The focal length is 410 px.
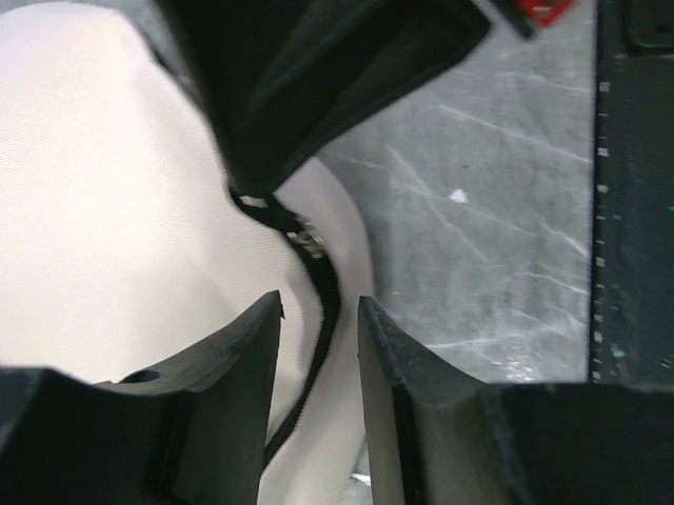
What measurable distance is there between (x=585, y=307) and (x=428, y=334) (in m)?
0.09

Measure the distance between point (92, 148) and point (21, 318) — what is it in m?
0.09

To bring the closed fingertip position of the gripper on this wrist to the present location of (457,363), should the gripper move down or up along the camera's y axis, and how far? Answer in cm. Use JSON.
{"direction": "down", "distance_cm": 4.6}

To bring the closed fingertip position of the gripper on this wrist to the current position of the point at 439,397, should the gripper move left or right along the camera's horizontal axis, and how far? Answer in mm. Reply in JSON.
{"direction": "right", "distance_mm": 22}

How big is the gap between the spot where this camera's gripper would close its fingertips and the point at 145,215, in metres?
0.10

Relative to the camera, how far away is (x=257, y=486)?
4.36 inches

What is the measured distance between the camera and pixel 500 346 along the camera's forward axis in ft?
0.78

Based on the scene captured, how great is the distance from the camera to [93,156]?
0.620 feet

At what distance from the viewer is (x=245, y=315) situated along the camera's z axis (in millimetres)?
119

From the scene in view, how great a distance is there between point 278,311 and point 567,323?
175 mm

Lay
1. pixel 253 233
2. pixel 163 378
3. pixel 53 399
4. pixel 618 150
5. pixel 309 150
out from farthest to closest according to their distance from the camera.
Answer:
pixel 618 150 → pixel 253 233 → pixel 309 150 → pixel 163 378 → pixel 53 399

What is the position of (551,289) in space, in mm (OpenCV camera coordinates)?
(123, 20, 233)

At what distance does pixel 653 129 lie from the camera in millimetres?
225

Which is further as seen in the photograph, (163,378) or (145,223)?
(145,223)

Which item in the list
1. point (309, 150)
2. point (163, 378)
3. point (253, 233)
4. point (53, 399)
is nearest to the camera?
point (53, 399)

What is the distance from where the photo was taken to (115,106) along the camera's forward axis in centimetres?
18.3

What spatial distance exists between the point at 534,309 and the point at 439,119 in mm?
127

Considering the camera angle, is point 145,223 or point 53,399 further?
point 145,223

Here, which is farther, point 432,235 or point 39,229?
point 432,235

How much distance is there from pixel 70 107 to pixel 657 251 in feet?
1.00

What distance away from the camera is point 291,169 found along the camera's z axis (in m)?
0.12

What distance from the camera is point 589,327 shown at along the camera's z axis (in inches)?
8.97

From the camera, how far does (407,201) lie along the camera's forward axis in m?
0.25

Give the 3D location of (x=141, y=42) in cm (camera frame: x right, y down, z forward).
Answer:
(-8.2, -9.0, 17.3)

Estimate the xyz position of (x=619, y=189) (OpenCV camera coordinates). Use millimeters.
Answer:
(159, -36, 228)

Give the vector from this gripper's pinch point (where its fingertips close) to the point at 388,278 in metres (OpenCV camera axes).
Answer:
(0.038, -0.004, 0.104)

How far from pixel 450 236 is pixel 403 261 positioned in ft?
0.10
